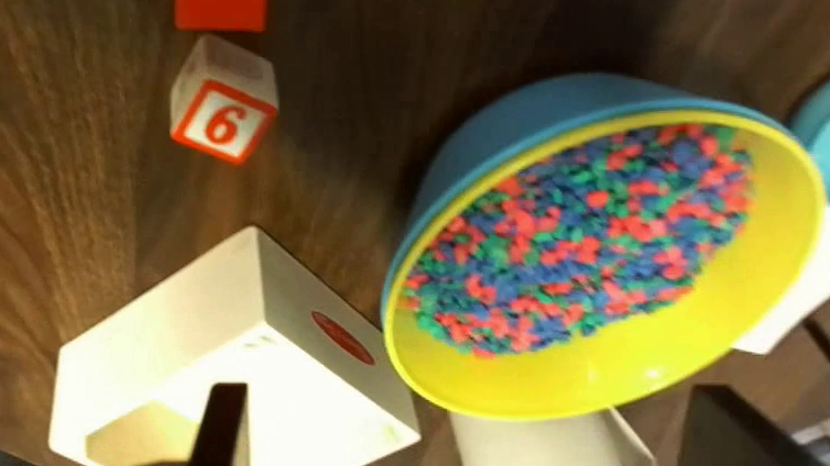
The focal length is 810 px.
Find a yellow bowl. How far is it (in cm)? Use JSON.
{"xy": [597, 372], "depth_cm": 40.2}
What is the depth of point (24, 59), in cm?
29.9
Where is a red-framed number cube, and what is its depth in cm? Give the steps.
Pixel: (225, 86)
Edges: (199, 149), (248, 51)
Size in the image = sqrt((248 - 199)^2 + (149 - 51)^2) = 110 px
Real size: about 4.0 cm
Depth = focal length * real size / size in the image = 810 * 4.0 / 110 = 29.5 cm
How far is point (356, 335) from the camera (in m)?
0.418
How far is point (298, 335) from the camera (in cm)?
35.9
